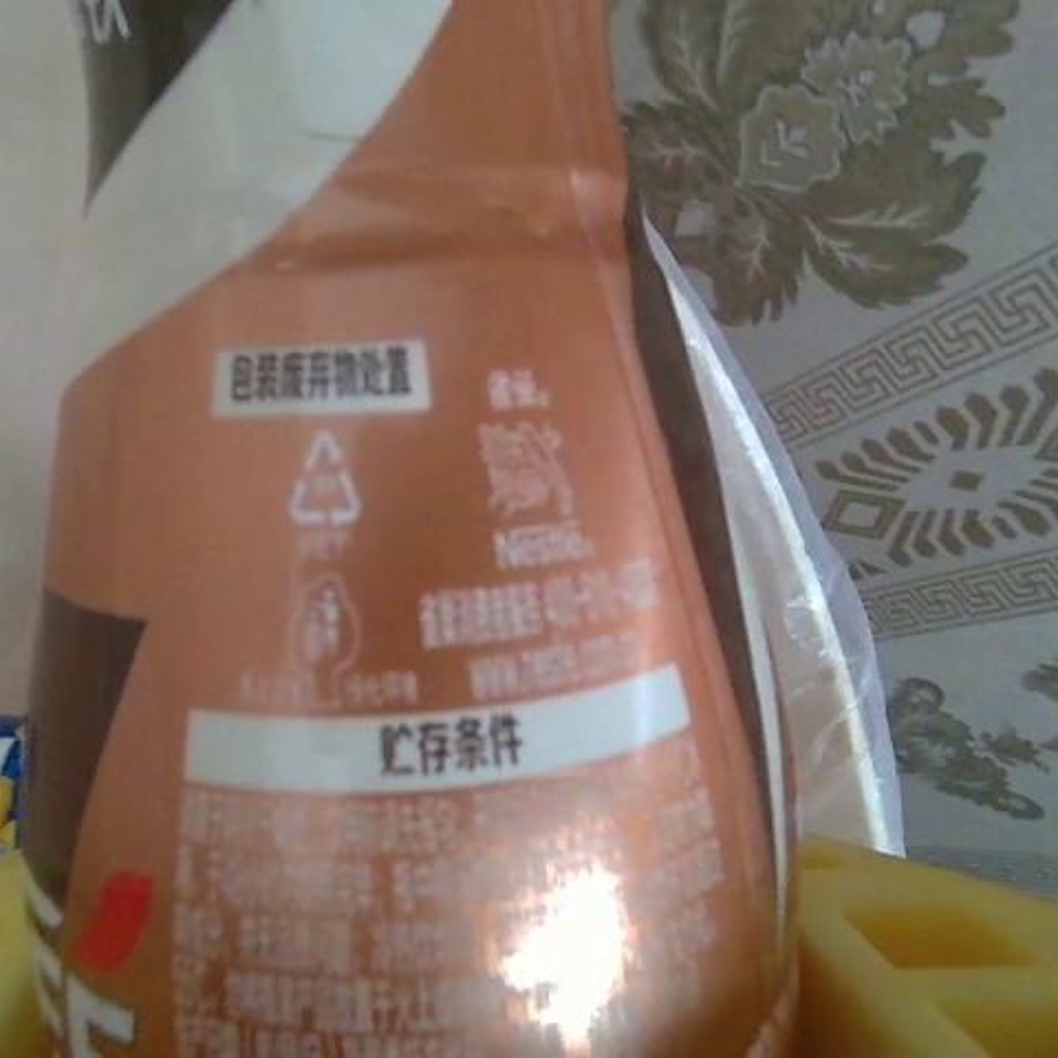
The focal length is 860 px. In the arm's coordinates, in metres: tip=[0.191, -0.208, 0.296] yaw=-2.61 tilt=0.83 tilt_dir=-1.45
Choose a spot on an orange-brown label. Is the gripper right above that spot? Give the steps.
Orange-brown label: at (417, 549)
Spot straight below the gripper: (433, 856)
Gap right in the image: about -0.020 m
Gap up in the image: about 0.021 m
Image right, in the arm's axes = (cos(yaw), sin(yaw)) = (cos(-2.61), sin(-2.61)) = (-0.862, -0.507)
Image up, in the arm's axes = (-sin(yaw), cos(yaw)) = (0.507, -0.862)
Move = gap right * image right + gap up * image up = -0.020 * (-0.862, -0.507) + 0.021 * (0.507, -0.862) = (0.028, -0.008) m
Goal = tip + move = (0.191, -0.208) + (0.028, -0.008) = (0.219, -0.216) m
Length of the move = sqrt(0.028^2 + (-0.008)^2) = 0.029 m
Lined up (within 0.02 m)? 0.029 >= 0.02, so no
